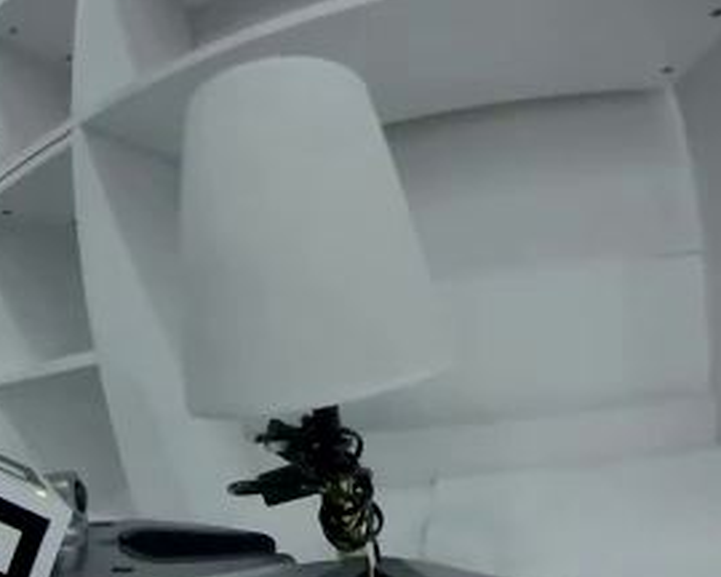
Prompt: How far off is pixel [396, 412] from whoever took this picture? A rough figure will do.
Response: In camera coordinates, pixel [396, 412] has a depth of 0.47 m.

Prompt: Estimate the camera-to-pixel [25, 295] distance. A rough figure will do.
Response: Pixel [25, 295] appears at a camera distance of 0.40 m.

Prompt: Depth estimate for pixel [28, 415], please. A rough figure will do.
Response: The z-distance from the camera to pixel [28, 415] is 0.35 m.

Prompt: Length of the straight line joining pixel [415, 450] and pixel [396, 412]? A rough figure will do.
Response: The direct distance between pixel [415, 450] and pixel [396, 412] works out to 0.05 m.

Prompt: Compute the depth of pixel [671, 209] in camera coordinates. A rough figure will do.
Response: The distance from the camera to pixel [671, 209] is 0.40 m.

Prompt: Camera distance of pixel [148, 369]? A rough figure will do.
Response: Pixel [148, 369] sits 0.34 m from the camera.

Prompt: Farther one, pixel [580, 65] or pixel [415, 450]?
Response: Depth comparison of pixel [580, 65] and pixel [415, 450]: the farther is pixel [415, 450].

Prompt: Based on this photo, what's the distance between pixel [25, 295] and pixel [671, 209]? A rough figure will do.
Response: Straight-line distance, pixel [25, 295] to pixel [671, 209]: 0.75 m.

